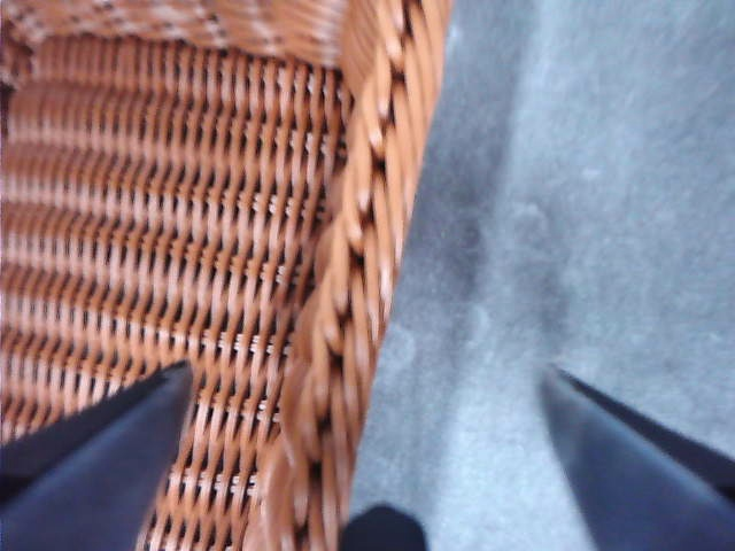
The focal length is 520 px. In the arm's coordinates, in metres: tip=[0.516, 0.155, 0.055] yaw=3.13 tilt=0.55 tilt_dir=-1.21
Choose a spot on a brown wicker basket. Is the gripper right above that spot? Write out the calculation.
Brown wicker basket: pixel (213, 155)
Spot straight below the gripper: (376, 373)
Gap right in the picture ≈ -0.061 m
Gap up in the picture ≈ 0.069 m
Picture right, in the arm's axes = (cos(yaw), sin(yaw)) = (cos(3.13), sin(3.13)) = (-1.000, 0.012)
Picture up, in the arm's axes = (-sin(yaw), cos(yaw)) = (-0.012, -1.000)
Move = gap right × picture right + gap up × picture up = -0.061 × (-1.000, 0.012) + 0.069 × (-0.012, -1.000) = (0.060, -0.070) m
Goal = tip + move = (0.516, 0.155) + (0.060, -0.070) = (0.576, 0.085) m
Distance to move = √(0.060² + (-0.070)²) = 0.092 m
Lined up (within 0.02 m)? 0.092 ≥ 0.02, so no
